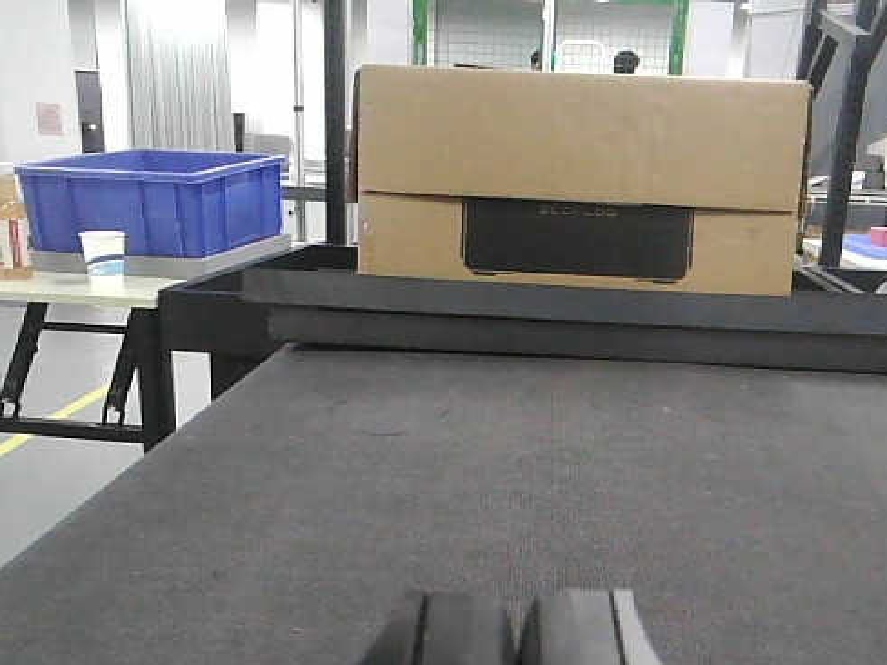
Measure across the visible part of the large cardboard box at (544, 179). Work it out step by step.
Real size ≈ 46.4 cm
Edge pixels: (356, 171), (801, 190)
Apparent size = sqrt((801 - 356)^2 + (190 - 171)^2) = 445 px
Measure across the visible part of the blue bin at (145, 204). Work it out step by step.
Real size ≈ 49.0 cm
Edge pixels: (24, 204), (282, 204)
Apparent size = 282 - 24 = 258 px
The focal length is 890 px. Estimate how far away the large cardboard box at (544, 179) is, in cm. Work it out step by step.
Distance from the camera = focal length * real size / apparent size = 890 * 46.4 / 445 = 92.8 cm
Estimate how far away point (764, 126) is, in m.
0.90
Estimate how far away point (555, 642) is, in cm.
10.1
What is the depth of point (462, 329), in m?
0.94
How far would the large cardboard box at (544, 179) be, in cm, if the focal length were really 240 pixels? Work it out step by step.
Distance from the camera = focal length * real size / apparent size = 240 * 46.4 / 445 = 25.0 cm
